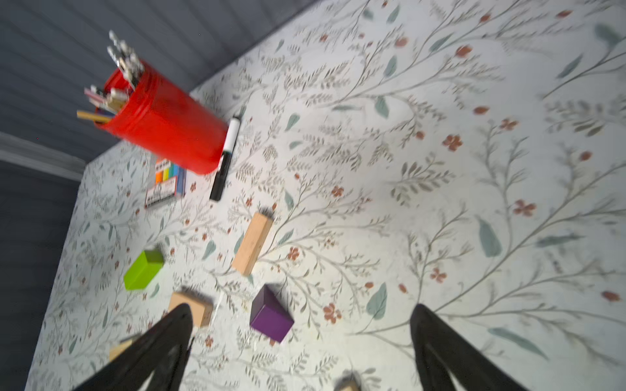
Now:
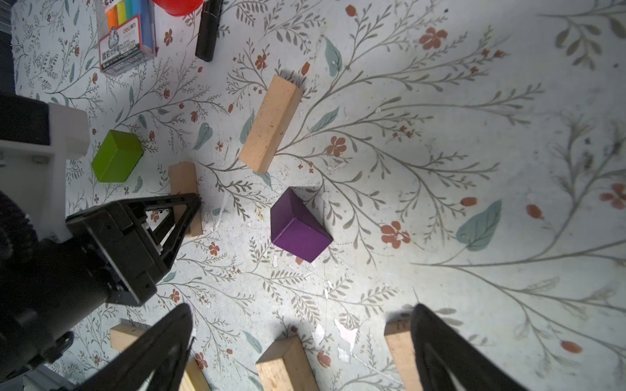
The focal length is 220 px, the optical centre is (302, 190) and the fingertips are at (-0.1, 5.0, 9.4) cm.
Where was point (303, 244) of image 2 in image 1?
[272, 327]
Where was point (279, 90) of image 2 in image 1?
[257, 220]
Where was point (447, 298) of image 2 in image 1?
[369, 360]
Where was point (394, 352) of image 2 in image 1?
out of view
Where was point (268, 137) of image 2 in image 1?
[250, 250]
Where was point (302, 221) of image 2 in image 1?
[269, 307]
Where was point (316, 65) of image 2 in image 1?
[280, 204]
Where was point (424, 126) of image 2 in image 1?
[339, 239]
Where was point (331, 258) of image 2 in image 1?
[294, 338]
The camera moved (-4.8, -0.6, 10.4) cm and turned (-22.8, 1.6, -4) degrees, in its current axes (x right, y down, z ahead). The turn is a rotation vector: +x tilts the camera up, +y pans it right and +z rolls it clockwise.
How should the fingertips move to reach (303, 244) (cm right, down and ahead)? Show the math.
Same point in image 1: (272, 327)
Lens distortion: small
Corrected for the turn = (272, 327) rotated by (22.8, -1.6, 4) degrees = (265, 223)
Parallax in x = 265 − 303 = -38 px
Pixels from centre = 265 − 302 = -37 px
Depth = (focal length × move right − pixels from centre × move ahead) ÷ parallax = (220 × (-4.8) − (-37) × 10.4) ÷ (-38) = (-1056 − (-384.8)) ÷ (-38) = -671.2 ÷ (-38) = 17.7 cm
Right of the camera ≈ 0.1 cm
Down from the camera ≈ 4.1 cm
From the fingertips = (right, down, depth) − fingertips = (0.1, 4.1, 17.7) − (-0.1, 5.0, 9.4) = (0.2, -0.9, 8.3) cm
Would closing now pinch that exact spot? no
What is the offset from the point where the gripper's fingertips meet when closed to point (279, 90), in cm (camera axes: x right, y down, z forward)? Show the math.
Same point in image 1: (257, 220)
Lens distortion: small, but non-square pixels can throw off triangulation
Depth by eye ≈ 18.0 cm
Right of the camera ≈ -1.9 cm
Down from the camera ≈ -7.7 cm
From the fingertips = (right, down, depth) − fingertips = (-1.9, -7.7, 18.0) − (-0.1, 5.0, 9.4) = (-1.8, -12.7, 8.6) cm
Would closing now pinch that exact spot? no
